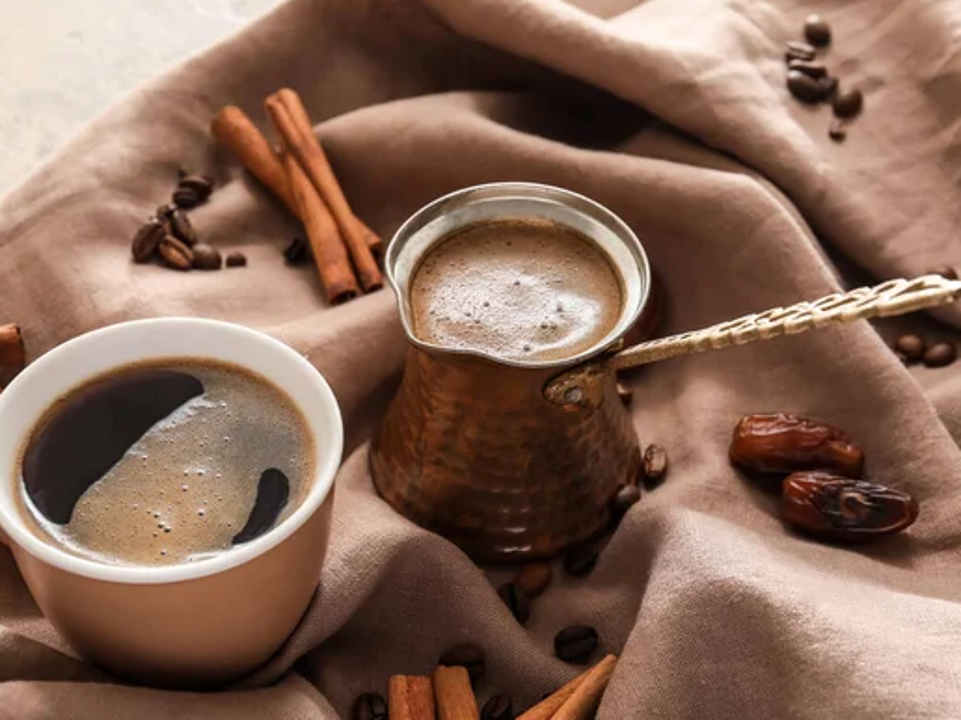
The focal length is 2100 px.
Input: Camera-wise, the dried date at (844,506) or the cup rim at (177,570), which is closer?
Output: the cup rim
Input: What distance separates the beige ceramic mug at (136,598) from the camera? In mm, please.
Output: 506 millimetres
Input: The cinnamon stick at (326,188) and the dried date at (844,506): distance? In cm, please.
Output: 20.1 centimetres
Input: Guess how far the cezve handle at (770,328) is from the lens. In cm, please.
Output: 52.6 centimetres
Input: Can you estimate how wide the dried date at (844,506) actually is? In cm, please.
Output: 1.7 centimetres
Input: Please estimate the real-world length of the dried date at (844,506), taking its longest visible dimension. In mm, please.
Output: 37 millimetres
